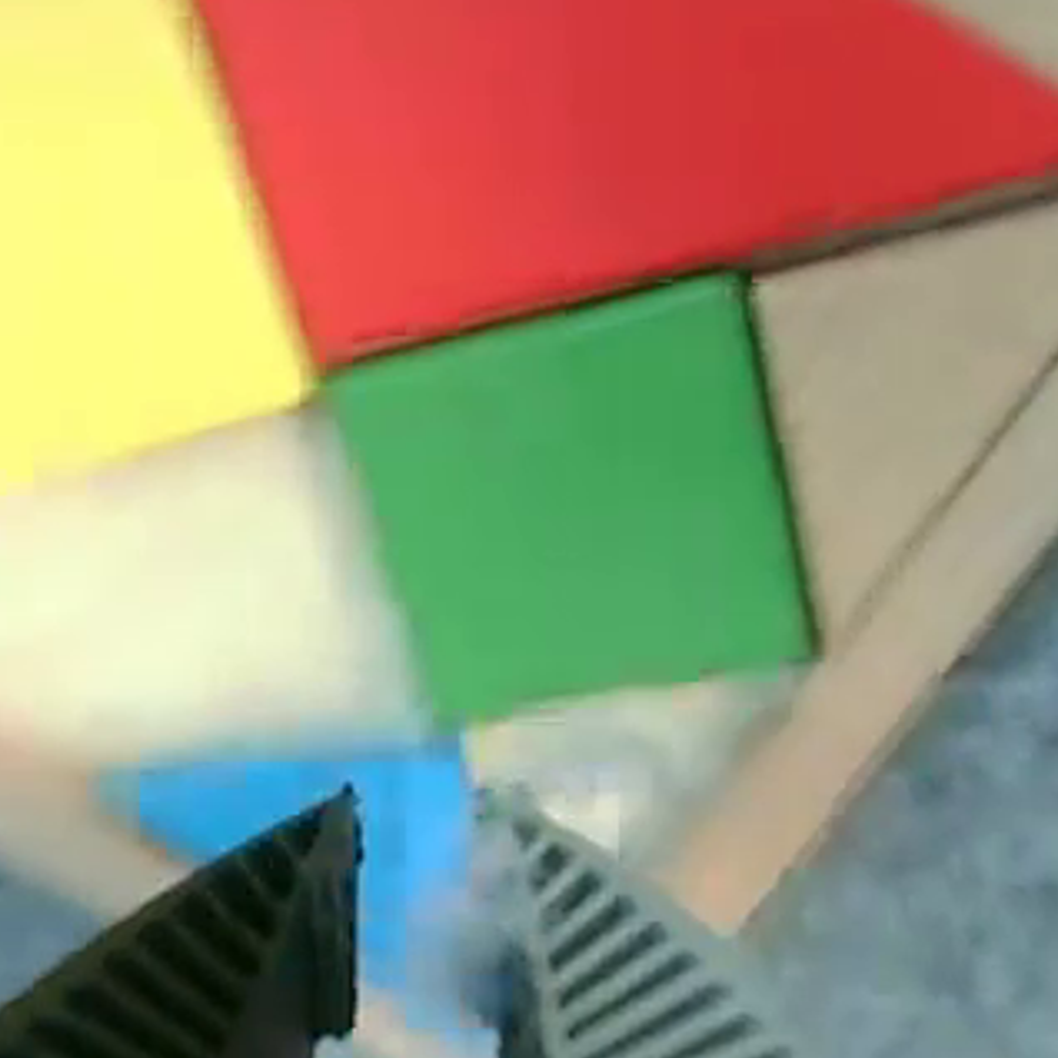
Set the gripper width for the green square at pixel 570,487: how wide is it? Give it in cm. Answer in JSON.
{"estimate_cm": 3.6}
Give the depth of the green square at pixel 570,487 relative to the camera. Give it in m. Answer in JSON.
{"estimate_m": 0.130}
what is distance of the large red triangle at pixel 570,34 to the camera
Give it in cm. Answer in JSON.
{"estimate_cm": 11.7}
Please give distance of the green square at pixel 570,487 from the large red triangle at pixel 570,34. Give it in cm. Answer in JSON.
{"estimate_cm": 3.7}
